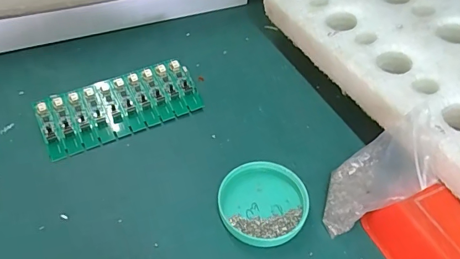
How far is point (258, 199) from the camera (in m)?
0.295
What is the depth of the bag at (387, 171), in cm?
27.5
